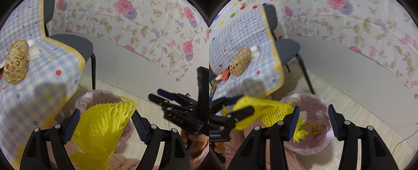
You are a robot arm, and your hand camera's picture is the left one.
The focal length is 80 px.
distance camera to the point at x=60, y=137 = 5.5 cm.
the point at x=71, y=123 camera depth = 8.0 cm.
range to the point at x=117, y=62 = 58.8 cm.
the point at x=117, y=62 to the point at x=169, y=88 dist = 53.4 cm.
